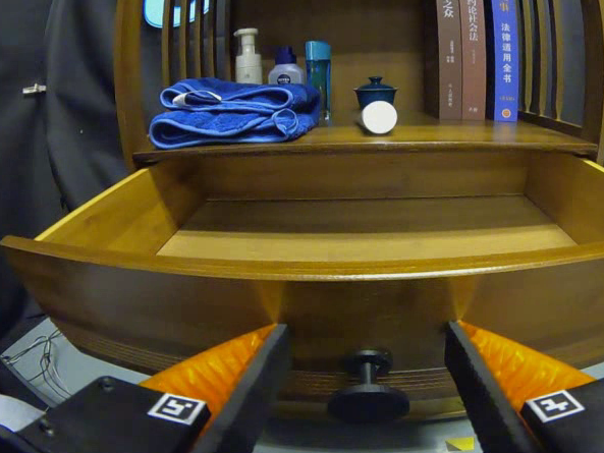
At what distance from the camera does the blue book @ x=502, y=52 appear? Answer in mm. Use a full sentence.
The distance from the camera to the blue book @ x=502, y=52 is 360 mm.
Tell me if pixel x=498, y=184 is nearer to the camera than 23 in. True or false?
true
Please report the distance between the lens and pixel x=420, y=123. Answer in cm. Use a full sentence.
The range from the camera to pixel x=420, y=123 is 40.6 cm.
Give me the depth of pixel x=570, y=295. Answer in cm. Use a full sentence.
From where the picture was taken, pixel x=570, y=295 is about 11.5 cm away.
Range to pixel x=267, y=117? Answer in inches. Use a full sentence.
In this image, the depth of pixel x=267, y=117 is roughly 13.3 in.
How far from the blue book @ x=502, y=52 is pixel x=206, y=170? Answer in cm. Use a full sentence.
distance from pixel x=206, y=170 to the blue book @ x=502, y=52 is roughly 49.3 cm
